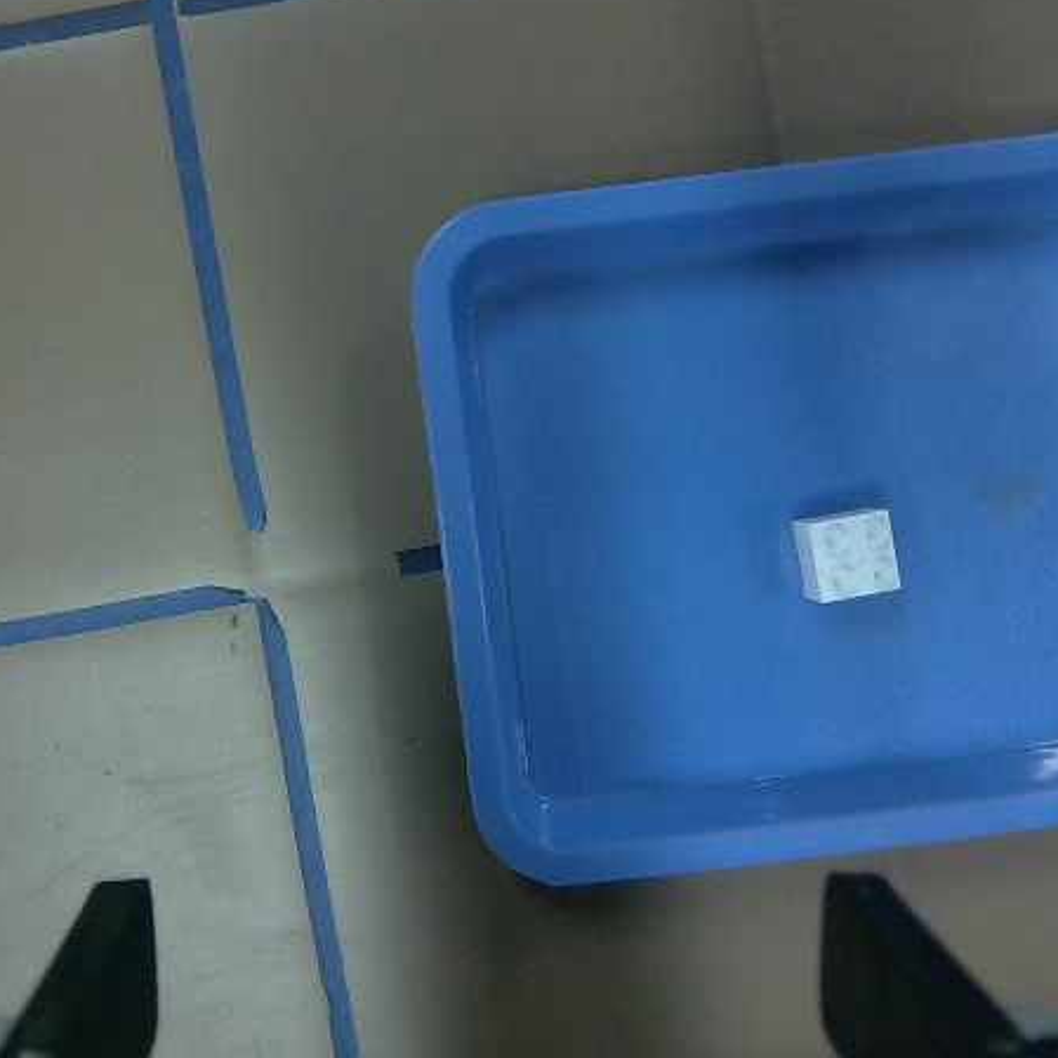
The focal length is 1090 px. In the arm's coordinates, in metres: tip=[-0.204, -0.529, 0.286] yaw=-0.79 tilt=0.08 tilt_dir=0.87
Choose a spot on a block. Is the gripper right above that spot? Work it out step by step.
Block: pixel (844, 550)
Spot straight below the gripper: (447, 624)
Error right in the image: about 0.157 m
Error up in the image: about 0.026 m
Image right, in the arm's axes = (cos(yaw), sin(yaw)) = (cos(-0.79), sin(-0.79)) = (0.704, -0.710)
Image up, in the arm's axes = (-sin(yaw), cos(yaw)) = (0.710, 0.704)
Move = error right * image right + error up * image up = 0.157 * (0.704, -0.710) + 0.026 * (0.710, 0.704) = (0.129, -0.093) m
Goal = tip + move = (-0.204, -0.529) + (0.129, -0.093) = (-0.075, -0.622) m
Length of the move = sqrt(0.129^2 + (-0.093)^2) = 0.159 m
Lined up (within 0.02 m)? 0.159 >= 0.02, so no
